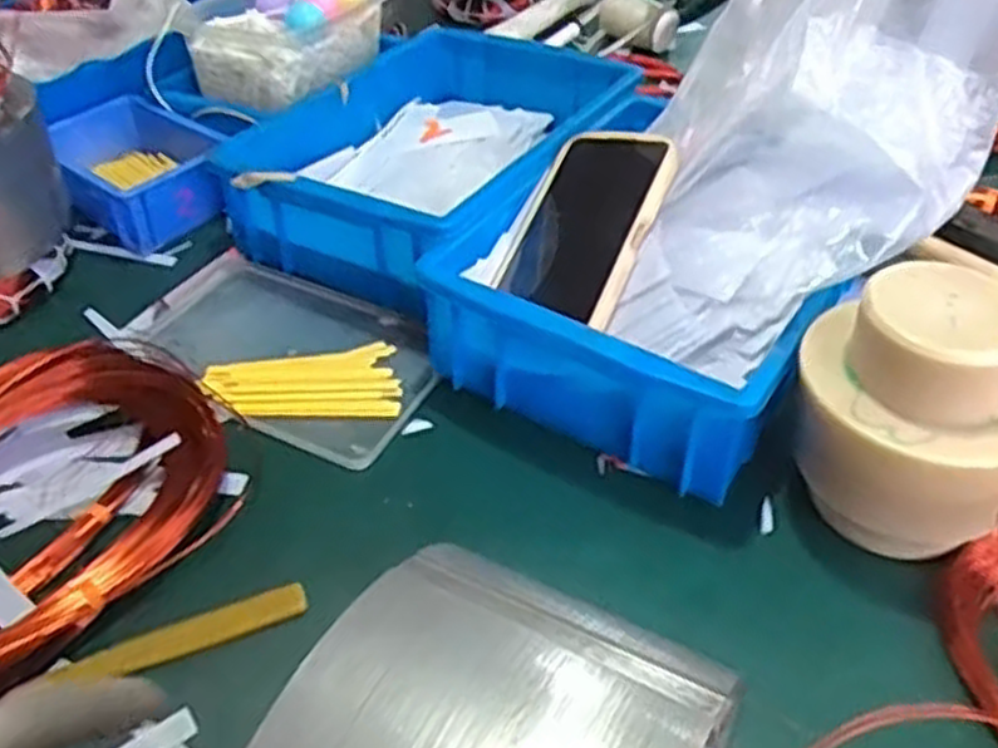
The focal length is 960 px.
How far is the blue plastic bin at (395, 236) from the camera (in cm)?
70.0
